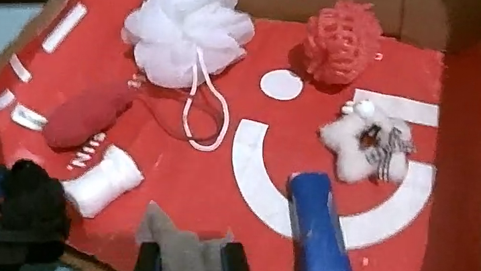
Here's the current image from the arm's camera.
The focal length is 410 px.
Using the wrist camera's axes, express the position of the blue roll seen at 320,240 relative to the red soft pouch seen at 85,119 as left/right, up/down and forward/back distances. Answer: 14.4 centimeters right, then 7.0 centimeters down, then 8.8 centimeters back
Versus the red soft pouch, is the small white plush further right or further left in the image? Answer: Right
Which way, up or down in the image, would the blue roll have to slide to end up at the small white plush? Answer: Up
